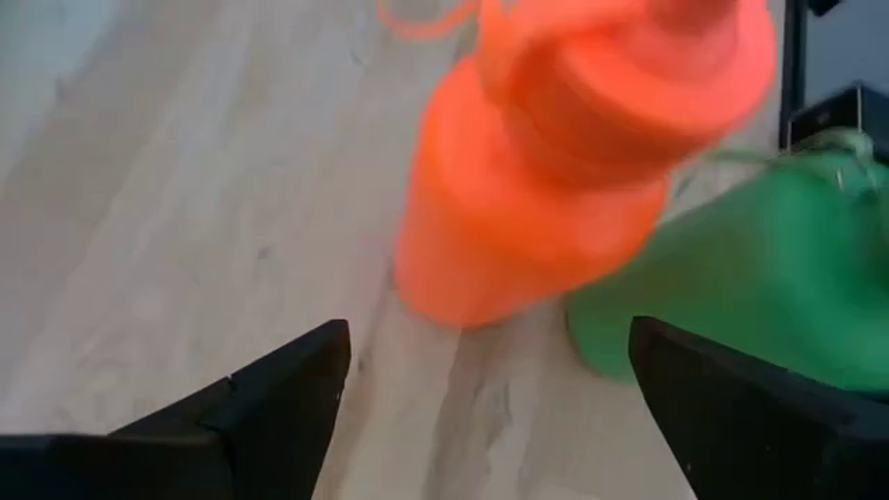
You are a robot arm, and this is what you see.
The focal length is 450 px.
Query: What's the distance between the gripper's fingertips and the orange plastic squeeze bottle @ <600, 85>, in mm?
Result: ~60 millimetres.
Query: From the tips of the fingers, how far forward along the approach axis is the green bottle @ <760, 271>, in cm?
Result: ~2.9 centimetres.
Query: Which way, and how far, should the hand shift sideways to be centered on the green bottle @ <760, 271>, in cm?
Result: Right: 8.4 centimetres.
